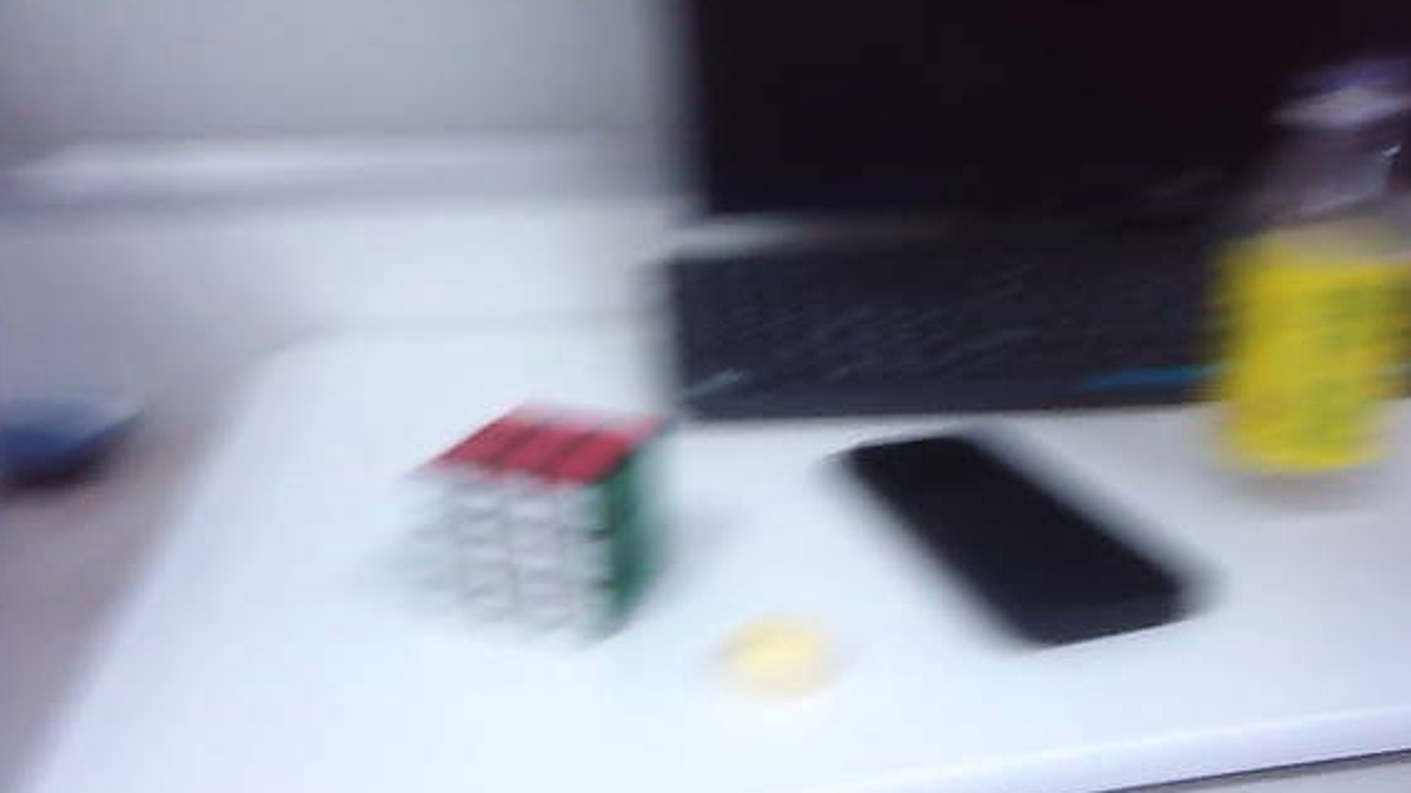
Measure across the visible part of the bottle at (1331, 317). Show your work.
Actual span: about 15.1 cm
Edge pixels: (1331, 68), (1331, 475)
Apparent span = 475 - 68 = 407 px
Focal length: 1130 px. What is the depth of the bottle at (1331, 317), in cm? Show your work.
Distance from the camera = focal length * actual span / apparent span = 1130 * 15.1 / 407 = 41.9 cm
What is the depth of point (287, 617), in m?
0.396
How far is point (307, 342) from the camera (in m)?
0.658
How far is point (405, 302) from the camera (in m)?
0.680
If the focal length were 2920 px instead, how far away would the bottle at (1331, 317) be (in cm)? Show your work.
Distance from the camera = focal length * actual span / apparent span = 2920 * 15.1 / 407 = 108.3 cm
